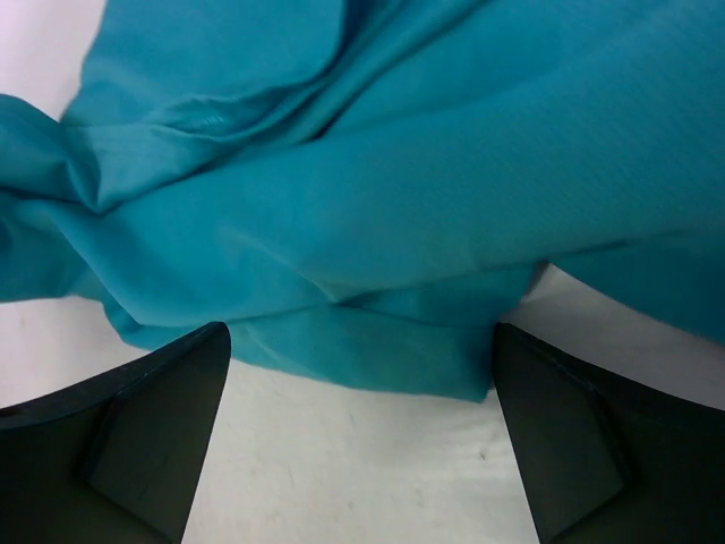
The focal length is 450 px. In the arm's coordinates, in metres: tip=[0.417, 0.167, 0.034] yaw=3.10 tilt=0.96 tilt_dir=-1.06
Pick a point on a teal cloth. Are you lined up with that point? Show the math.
Teal cloth: pixel (343, 180)
Spot straight below the gripper: (380, 318)
Offset right in the image ≈ -0.007 m
Offset up in the image ≈ 0.049 m
Image right, in the arm's axes = (cos(yaw), sin(yaw)) = (cos(3.10), sin(3.10)) = (-0.999, 0.042)
Image up, in the arm's axes = (-sin(yaw), cos(yaw)) = (-0.042, -0.999)
Move = offset right × image right + offset up × image up = -0.007 × (-0.999, 0.042) + 0.049 × (-0.042, -0.999) = (0.005, -0.049) m
New position = tip + move = (0.417, 0.167) + (0.005, -0.049) = (0.422, 0.118) m
Length of the move = √(0.005² + (-0.049)²) = 0.049 m
Lined up (within 0.02 m)? 0.049 ≥ 0.02, so no
